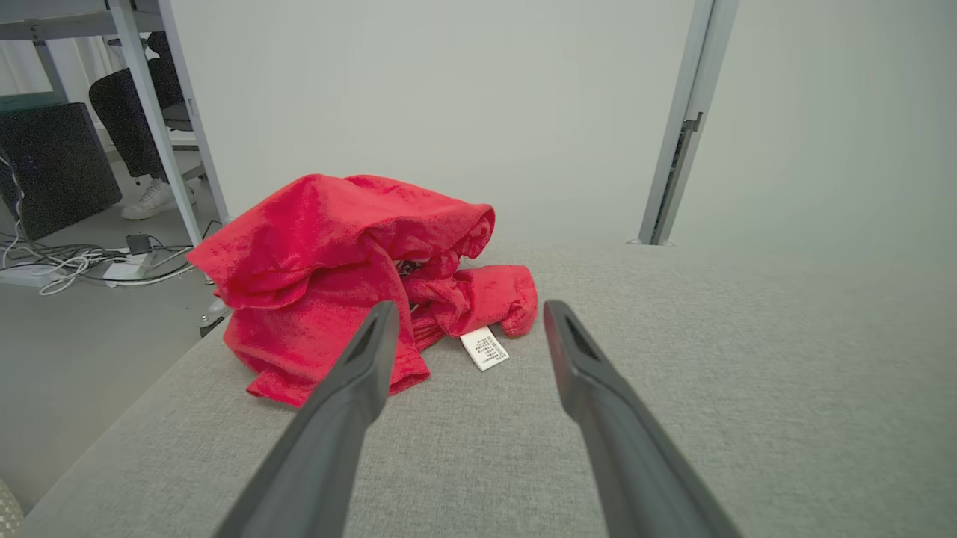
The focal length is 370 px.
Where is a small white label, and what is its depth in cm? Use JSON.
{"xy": [487, 352], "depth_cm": 26.9}
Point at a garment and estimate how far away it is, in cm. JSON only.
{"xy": [300, 260], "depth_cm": 23.9}
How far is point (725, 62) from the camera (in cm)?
63.7
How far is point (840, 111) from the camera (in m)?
0.651
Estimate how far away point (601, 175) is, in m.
0.763
